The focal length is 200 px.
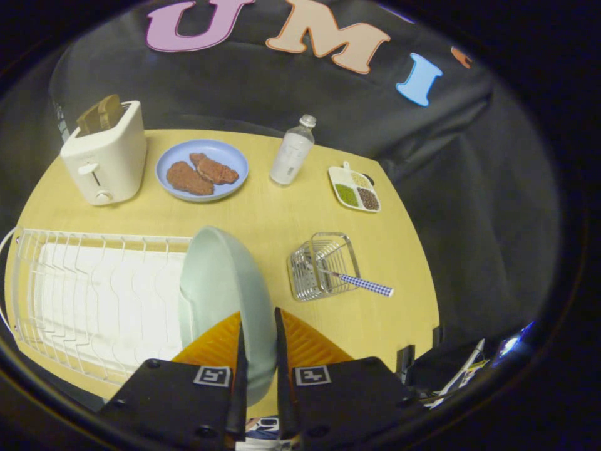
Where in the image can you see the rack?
(91, 294)

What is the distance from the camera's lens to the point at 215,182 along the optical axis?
1.279 feet

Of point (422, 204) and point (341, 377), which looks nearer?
point (341, 377)

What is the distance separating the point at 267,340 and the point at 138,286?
0.913ft

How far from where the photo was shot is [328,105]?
59.5cm

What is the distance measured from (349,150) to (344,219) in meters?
0.442

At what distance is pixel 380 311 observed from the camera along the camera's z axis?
0.399m

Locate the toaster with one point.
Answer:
[105, 156]

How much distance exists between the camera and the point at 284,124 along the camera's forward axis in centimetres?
66.0

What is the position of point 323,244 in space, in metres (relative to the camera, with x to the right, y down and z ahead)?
(0.041, 0.037, 0.348)

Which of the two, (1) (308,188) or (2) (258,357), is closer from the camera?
(2) (258,357)

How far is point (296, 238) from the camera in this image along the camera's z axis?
16.37 inches

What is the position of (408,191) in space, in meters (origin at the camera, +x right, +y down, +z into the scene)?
(0.620, -0.218, 1.036)

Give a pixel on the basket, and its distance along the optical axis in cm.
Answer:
(323, 266), 38.1 cm

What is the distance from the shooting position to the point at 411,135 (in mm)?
698

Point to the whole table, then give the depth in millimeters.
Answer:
[260,213], 417 millimeters

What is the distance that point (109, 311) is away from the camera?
0.186m

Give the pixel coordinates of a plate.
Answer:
(220, 282)

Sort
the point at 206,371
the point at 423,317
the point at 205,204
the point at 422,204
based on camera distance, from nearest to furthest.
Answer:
the point at 206,371, the point at 205,204, the point at 423,317, the point at 422,204

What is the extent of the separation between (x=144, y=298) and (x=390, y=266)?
53.0 centimetres

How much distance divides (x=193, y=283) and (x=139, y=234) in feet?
0.589

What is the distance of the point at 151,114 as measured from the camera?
18.66 inches

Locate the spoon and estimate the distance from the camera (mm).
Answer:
(357, 282), 289 mm
